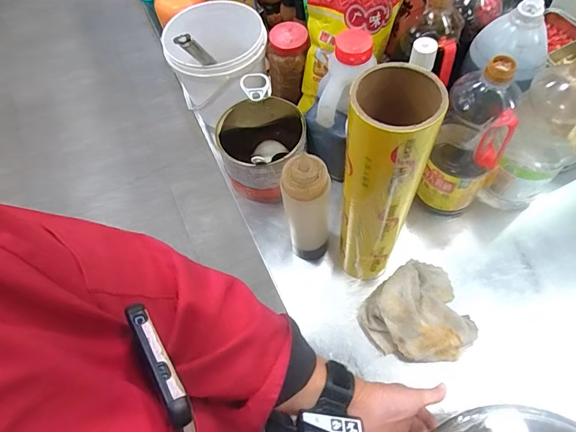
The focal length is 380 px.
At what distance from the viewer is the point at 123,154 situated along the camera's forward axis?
6.274 ft

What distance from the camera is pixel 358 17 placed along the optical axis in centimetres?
59.0

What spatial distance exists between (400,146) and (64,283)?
267mm

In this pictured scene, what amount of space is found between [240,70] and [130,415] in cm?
58.6

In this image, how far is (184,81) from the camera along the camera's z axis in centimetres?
77.8

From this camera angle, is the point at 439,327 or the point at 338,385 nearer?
the point at 338,385

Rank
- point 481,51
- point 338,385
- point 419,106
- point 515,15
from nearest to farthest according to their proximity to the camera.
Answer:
point 419,106, point 338,385, point 515,15, point 481,51

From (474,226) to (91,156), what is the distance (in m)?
1.811

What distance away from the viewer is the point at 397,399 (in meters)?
0.451

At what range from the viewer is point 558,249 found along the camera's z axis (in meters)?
0.642

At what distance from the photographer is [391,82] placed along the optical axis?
0.362 metres

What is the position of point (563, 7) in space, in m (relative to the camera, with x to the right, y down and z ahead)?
(0.647, -0.490, 0.854)

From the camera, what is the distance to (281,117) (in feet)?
2.098

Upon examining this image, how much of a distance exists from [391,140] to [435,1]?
13.92 inches

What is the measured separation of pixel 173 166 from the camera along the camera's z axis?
186.1 cm

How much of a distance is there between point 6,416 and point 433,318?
541 millimetres

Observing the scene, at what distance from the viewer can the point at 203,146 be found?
6.084 ft

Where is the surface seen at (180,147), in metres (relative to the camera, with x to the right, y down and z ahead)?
(-0.517, -0.333, 1.883)

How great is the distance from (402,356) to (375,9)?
53.0 centimetres

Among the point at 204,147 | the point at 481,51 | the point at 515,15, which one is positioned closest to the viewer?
the point at 515,15

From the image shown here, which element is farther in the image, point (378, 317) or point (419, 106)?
point (378, 317)

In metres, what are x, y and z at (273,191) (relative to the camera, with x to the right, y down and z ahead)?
(-0.025, -0.045, 0.685)

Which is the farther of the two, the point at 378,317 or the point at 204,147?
the point at 204,147
